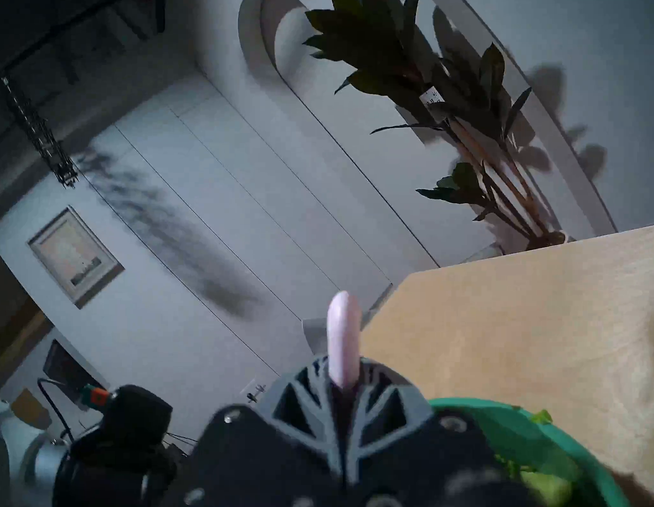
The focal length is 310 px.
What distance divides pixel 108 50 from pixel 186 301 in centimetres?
363.0

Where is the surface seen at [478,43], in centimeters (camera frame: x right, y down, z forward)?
(56.1, -79.7, 106.4)

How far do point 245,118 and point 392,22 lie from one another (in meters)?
1.702

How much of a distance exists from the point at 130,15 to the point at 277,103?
8.688 ft

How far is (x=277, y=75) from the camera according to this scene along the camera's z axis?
2163mm

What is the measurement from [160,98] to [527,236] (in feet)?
8.592

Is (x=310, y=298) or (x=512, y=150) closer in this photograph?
(x=512, y=150)

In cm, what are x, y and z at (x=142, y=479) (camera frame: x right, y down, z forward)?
(-11.4, 13.6, 16.3)

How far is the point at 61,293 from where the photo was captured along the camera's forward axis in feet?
6.106

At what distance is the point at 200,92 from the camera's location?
7.864 feet

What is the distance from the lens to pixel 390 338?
46.0 cm

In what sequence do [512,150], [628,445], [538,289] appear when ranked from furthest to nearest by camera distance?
[512,150]
[538,289]
[628,445]

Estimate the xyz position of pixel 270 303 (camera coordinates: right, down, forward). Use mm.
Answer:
(-420, 369, 2303)

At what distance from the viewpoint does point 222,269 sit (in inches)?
87.84

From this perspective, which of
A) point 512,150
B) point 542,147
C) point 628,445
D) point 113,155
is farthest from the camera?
point 113,155

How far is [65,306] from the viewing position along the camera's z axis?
186.0 centimetres

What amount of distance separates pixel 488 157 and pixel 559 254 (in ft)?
3.400

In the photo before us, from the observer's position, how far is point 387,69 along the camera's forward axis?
1117 millimetres

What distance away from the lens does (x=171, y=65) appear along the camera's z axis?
234.8 centimetres

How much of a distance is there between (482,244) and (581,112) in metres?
1.017

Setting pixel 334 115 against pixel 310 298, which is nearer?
pixel 334 115

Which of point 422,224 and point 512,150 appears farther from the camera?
point 422,224

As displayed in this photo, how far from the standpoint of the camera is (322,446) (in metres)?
0.069
